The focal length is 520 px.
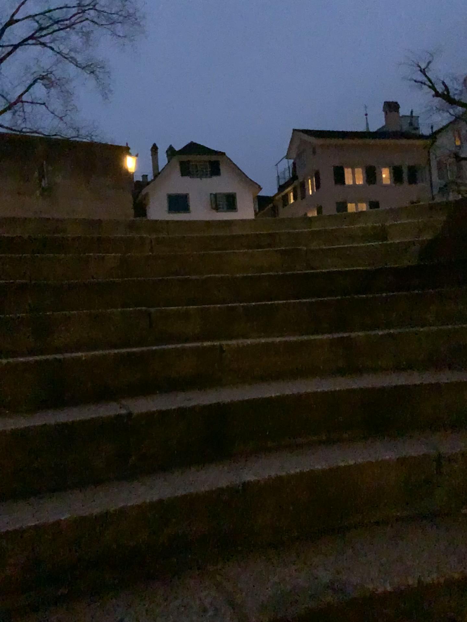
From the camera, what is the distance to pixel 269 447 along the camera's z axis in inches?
67.2

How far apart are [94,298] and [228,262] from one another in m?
0.89

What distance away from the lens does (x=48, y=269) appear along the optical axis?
271cm

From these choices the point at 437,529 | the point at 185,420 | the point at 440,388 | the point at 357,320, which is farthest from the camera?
the point at 357,320

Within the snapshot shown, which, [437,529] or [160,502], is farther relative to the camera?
[437,529]

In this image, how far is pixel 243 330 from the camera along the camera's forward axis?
2.35 metres

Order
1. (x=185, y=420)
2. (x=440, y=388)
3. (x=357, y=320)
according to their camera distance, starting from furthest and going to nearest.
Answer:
(x=357, y=320)
(x=440, y=388)
(x=185, y=420)

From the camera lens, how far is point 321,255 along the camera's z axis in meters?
3.24

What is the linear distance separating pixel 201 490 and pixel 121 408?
0.41 meters

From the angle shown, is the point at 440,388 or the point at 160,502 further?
the point at 440,388

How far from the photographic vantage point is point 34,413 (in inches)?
63.3

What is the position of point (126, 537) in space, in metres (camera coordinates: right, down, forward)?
(-0.26, 0.56, 1.25)

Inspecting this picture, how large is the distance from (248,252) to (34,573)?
2.32 m

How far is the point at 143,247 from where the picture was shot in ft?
10.2

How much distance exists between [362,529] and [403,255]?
213 centimetres

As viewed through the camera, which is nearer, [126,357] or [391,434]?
[391,434]

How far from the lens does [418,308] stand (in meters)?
2.52

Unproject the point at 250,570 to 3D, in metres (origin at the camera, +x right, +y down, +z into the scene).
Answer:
(0.04, 0.64, 1.23)

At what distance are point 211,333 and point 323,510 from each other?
1.05 meters

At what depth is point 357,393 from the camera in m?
1.84

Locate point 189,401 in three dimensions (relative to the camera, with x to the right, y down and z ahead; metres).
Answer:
(-0.14, 0.32, 1.71)

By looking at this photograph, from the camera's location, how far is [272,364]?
211cm

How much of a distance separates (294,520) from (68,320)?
1.33 m
